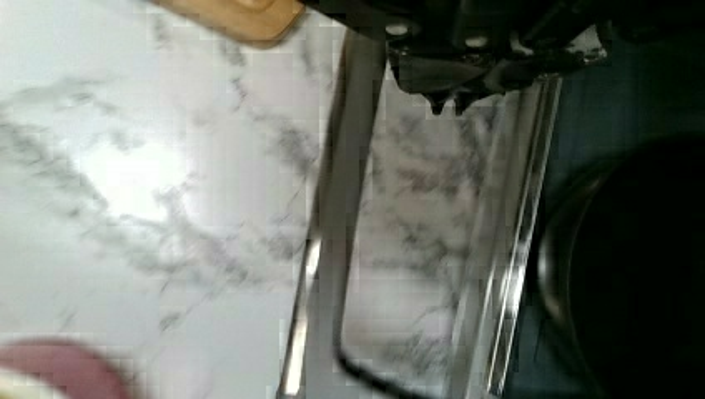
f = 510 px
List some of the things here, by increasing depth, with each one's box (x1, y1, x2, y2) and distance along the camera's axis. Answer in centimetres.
- pink bowl: [0, 339, 130, 399], 26.6 cm
- black pot: [539, 135, 705, 397], 31.9 cm
- black stove: [505, 37, 705, 399], 34.5 cm

